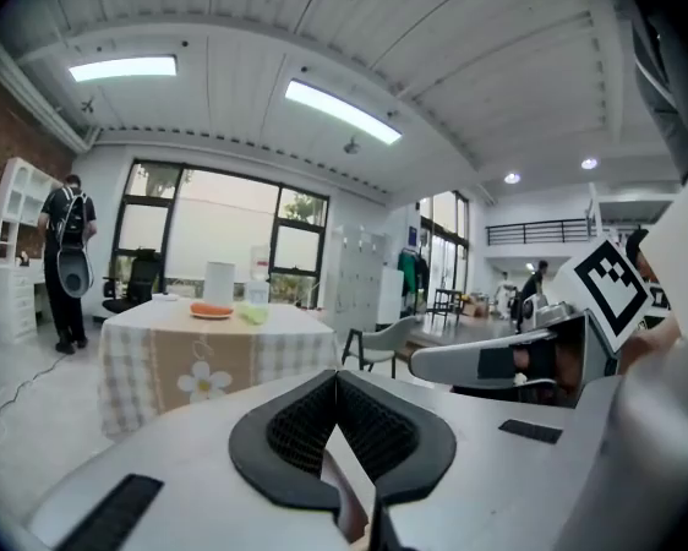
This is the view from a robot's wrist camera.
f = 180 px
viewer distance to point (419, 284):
373cm.
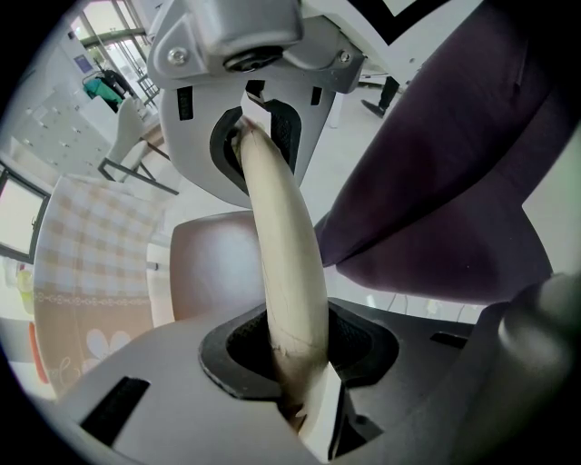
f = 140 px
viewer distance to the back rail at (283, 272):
7cm.
